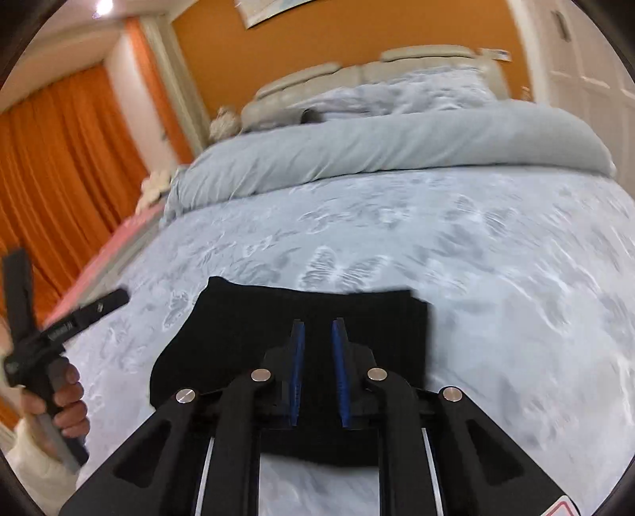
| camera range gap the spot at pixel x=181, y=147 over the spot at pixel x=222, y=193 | 711 millimetres |
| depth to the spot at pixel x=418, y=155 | 555 millimetres |
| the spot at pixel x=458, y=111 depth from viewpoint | 511 millimetres |
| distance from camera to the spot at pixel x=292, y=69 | 1370 millimetres |
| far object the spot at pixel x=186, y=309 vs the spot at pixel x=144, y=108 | the spot at pixel x=144, y=108 |
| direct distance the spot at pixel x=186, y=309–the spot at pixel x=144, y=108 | 2140 millimetres |
